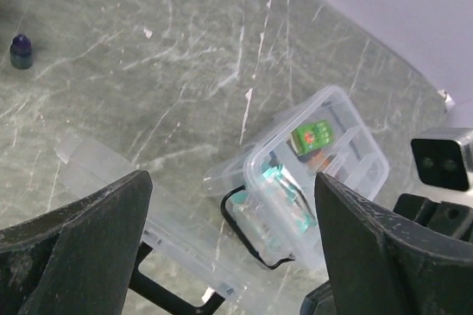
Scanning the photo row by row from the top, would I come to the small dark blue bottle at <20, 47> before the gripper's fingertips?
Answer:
yes
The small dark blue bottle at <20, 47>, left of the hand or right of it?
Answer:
left
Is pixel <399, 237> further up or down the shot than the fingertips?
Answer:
down
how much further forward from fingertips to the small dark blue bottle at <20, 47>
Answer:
20.3 cm
